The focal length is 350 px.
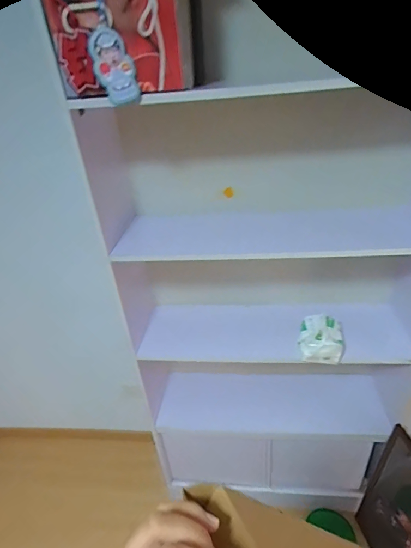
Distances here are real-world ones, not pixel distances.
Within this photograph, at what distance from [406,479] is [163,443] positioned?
0.760 meters

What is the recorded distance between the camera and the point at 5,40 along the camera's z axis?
40.6 centimetres

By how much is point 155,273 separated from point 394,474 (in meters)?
0.983

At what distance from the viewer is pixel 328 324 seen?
0.911m

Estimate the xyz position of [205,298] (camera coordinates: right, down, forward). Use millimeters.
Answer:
(-1, 83, 1156)

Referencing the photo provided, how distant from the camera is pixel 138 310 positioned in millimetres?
1106

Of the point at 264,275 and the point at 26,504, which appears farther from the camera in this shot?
the point at 26,504

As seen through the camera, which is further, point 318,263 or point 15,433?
point 15,433

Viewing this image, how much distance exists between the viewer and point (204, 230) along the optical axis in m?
0.954

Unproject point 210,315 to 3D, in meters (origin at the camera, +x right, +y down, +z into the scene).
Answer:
(0.018, 0.139, 1.168)

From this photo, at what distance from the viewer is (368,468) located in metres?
1.219

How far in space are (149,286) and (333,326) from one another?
0.551m

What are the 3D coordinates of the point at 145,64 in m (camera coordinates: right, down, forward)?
(-0.098, -0.343, 0.565)

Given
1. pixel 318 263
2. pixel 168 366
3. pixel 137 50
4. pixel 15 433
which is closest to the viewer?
pixel 137 50

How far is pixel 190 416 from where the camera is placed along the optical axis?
126.6cm

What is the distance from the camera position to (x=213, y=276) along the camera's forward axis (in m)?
1.136

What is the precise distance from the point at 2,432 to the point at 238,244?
172.8cm

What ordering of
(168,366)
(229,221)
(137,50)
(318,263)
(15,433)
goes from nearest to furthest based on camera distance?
1. (137,50)
2. (229,221)
3. (318,263)
4. (168,366)
5. (15,433)

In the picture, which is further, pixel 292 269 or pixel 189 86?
pixel 292 269

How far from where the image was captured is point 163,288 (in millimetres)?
1106

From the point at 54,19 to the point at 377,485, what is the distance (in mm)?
1493

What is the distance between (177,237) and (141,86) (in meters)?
0.424

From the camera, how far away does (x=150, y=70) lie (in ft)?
1.870
